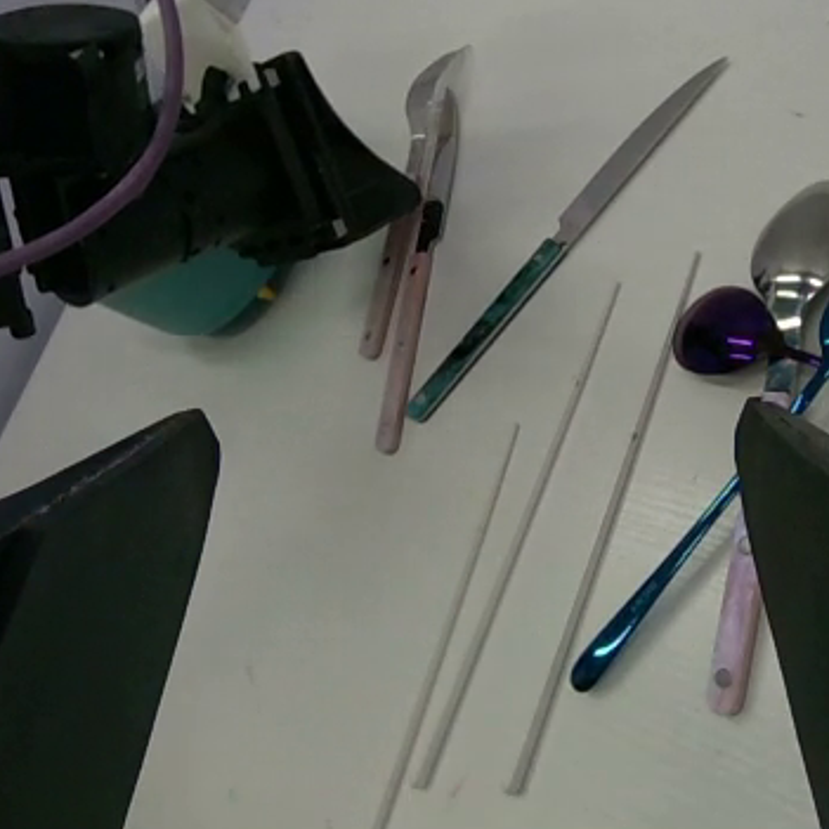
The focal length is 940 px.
Sweeping left in the camera image, does the gripper travel away from or toward the purple spoon at pixel column 726, row 331?
Answer:
away from
Where should a highlight box go to cover the silver spoon at pixel column 811, row 239, left or right?
Answer:
right
